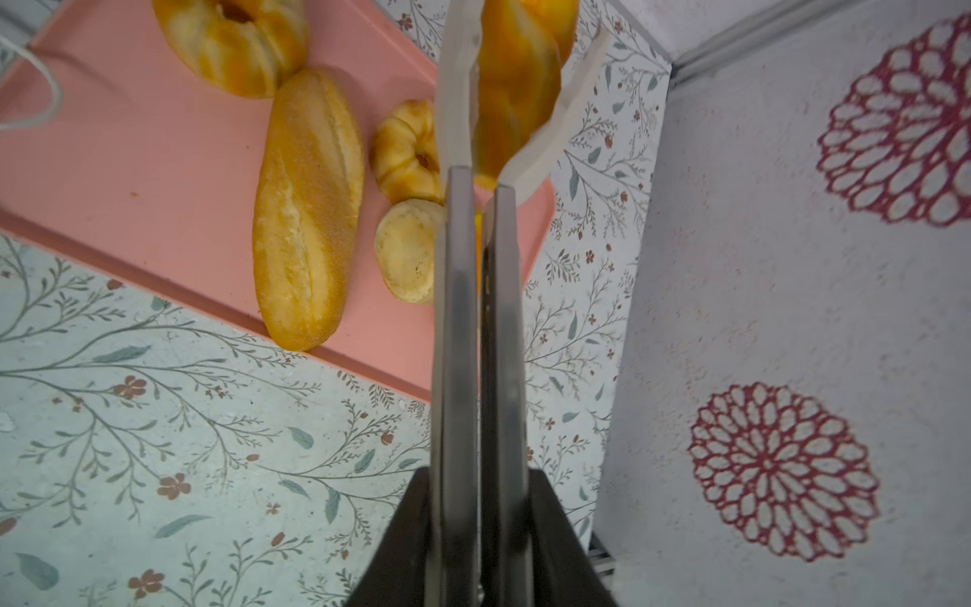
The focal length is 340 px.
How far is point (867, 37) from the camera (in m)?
0.40
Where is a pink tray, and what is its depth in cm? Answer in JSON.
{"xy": [129, 184], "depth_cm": 22.6}
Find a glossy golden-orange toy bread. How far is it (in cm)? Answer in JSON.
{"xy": [311, 173], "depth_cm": 23.2}
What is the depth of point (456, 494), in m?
0.07
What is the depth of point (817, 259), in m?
0.40
